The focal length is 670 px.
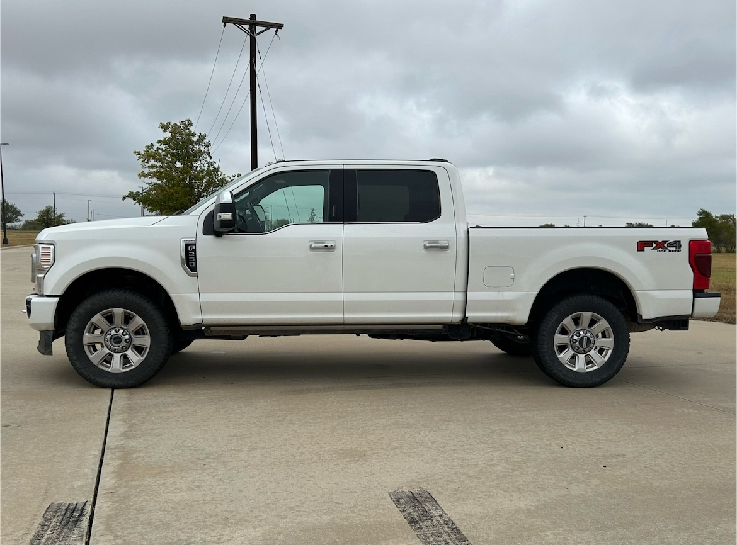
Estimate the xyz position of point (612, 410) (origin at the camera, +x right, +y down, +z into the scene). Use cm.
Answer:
(196, 111, 537)

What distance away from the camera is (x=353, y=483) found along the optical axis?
3693mm

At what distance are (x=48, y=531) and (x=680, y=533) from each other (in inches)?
115

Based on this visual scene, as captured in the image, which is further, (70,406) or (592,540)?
(70,406)

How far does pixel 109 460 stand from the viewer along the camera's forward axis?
3.98 meters

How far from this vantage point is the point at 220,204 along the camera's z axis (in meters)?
5.57

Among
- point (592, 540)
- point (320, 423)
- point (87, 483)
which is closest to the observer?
point (592, 540)

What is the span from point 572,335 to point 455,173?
1.83m

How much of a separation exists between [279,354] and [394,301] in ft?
7.86

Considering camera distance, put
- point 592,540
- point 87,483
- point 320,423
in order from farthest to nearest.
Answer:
point 320,423 → point 87,483 → point 592,540

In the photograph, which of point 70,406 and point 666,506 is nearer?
point 666,506

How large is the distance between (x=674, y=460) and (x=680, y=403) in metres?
1.69

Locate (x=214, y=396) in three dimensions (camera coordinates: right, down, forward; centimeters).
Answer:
(-130, 105, 563)

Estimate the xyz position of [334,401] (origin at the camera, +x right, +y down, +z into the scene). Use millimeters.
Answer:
(-282, 1063, 5477)

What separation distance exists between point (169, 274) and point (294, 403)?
157 centimetres

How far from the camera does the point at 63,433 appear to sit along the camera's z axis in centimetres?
453

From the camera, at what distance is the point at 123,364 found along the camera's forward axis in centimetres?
580

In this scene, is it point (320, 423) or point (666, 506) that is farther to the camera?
point (320, 423)

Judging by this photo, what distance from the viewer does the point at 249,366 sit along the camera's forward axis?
7031 mm

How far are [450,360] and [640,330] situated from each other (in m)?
2.07

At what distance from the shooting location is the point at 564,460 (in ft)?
13.4

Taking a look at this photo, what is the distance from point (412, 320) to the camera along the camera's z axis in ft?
19.6

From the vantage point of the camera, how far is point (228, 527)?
312cm
